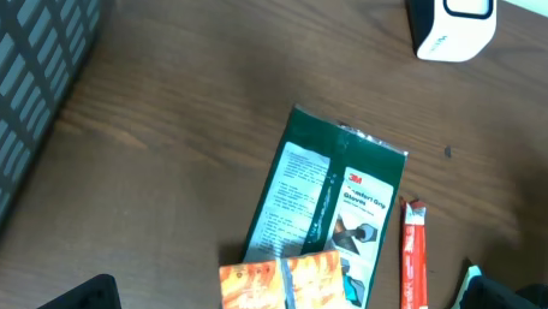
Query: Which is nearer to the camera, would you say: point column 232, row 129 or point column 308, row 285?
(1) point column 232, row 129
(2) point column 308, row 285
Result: 2
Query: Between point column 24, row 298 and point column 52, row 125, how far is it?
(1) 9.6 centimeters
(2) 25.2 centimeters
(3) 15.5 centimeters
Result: 3
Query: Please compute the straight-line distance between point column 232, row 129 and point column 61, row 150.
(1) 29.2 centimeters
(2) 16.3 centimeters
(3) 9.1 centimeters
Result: 2
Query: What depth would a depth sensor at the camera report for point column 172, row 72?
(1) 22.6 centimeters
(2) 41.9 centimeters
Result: 2
